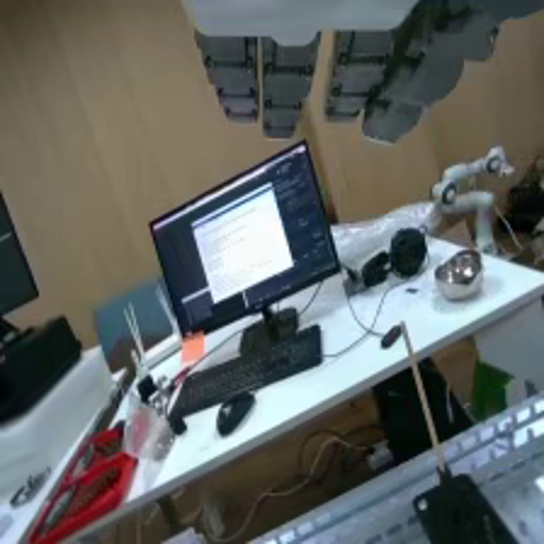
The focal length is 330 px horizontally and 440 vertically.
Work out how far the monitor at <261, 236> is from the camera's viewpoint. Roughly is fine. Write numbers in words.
One thousand fifty-five millimetres.
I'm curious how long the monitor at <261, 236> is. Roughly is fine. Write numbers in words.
Five hundred twenty-eight millimetres.
